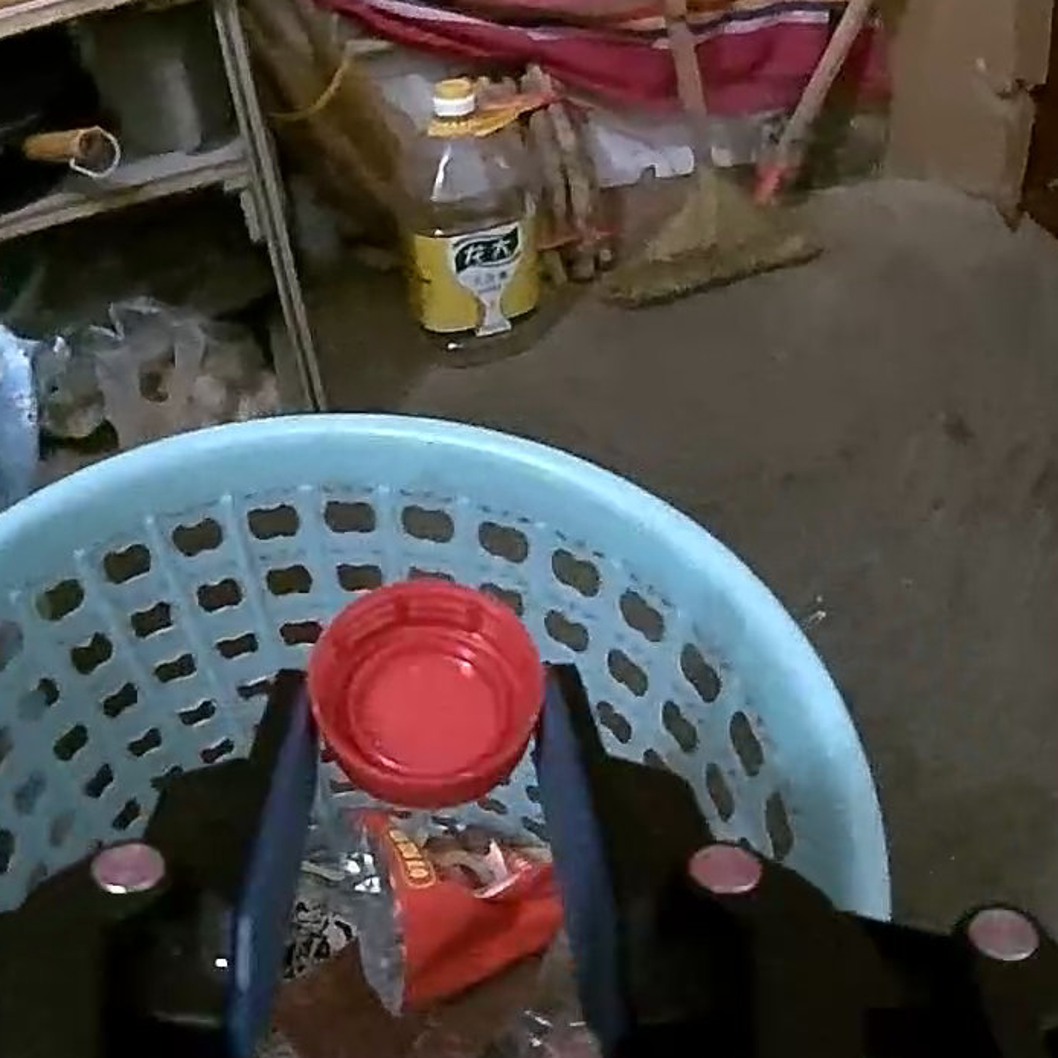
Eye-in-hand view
Is it true that the part of the light blue plastic basket at (92, 647) is anywhere but the left half of the image? No.
Suppose you stand behind the camera facing the same way. Which shoulder, left or right, is the light blue plastic basket at (92, 647) farther from? Right.
